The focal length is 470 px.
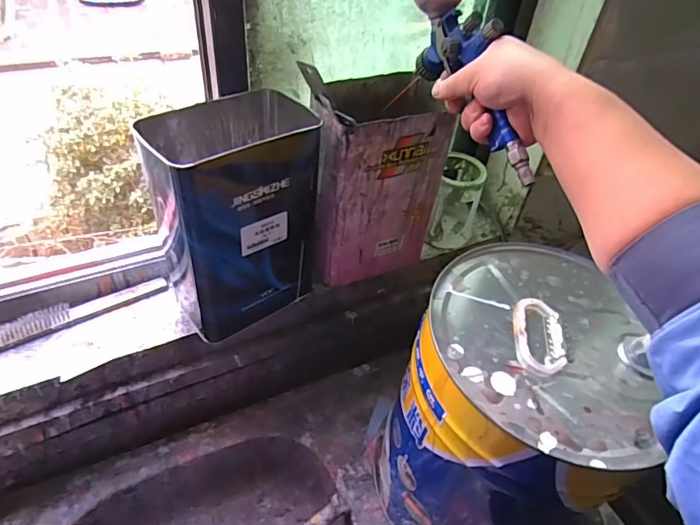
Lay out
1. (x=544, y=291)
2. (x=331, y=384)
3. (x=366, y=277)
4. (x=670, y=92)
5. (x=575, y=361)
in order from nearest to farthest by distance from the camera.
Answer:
(x=575, y=361) < (x=544, y=291) < (x=366, y=277) < (x=331, y=384) < (x=670, y=92)

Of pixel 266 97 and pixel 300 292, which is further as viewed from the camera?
pixel 300 292

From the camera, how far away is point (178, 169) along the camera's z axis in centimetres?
42.3

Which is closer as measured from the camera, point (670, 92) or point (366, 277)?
point (366, 277)

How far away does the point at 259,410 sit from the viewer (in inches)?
28.16

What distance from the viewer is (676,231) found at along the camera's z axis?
0.297m

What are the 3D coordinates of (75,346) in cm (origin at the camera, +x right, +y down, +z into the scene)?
(-32.5, 10.0, 56.2)

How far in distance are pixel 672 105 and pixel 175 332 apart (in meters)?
1.423

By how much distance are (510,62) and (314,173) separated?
0.233 m

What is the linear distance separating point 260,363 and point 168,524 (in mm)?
279

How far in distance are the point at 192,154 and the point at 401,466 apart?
1.412ft

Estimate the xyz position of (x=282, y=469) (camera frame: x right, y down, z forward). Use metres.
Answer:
(-0.107, 0.328, 0.749)

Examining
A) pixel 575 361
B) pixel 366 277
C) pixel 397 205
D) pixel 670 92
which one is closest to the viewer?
pixel 575 361

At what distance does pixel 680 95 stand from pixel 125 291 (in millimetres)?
1446

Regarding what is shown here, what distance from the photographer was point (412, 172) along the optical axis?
1.929 ft

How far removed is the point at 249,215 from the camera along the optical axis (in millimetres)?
498

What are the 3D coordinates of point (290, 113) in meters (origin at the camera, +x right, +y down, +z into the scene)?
(-0.070, -0.176, 0.556)

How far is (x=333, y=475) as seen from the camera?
2.194 feet

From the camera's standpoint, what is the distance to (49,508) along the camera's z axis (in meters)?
0.603

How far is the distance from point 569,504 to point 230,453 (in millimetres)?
479

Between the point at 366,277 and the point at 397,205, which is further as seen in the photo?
the point at 366,277

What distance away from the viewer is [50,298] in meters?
0.590

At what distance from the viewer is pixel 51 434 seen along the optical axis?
56.0 centimetres
